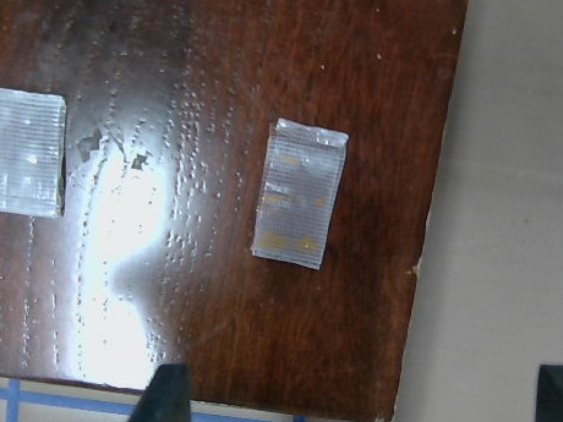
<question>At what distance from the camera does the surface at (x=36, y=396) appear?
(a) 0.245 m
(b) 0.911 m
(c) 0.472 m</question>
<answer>(c) 0.472 m</answer>
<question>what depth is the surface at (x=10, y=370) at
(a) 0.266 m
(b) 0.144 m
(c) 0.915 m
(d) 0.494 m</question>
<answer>(a) 0.266 m</answer>
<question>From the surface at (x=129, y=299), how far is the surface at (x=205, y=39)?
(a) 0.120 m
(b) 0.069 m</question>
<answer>(a) 0.120 m</answer>
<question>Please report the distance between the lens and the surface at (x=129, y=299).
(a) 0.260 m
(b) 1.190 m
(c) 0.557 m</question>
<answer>(a) 0.260 m</answer>
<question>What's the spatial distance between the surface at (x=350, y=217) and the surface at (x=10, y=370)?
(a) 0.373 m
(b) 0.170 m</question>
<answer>(b) 0.170 m</answer>
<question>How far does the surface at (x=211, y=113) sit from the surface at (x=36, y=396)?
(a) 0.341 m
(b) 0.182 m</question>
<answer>(a) 0.341 m</answer>
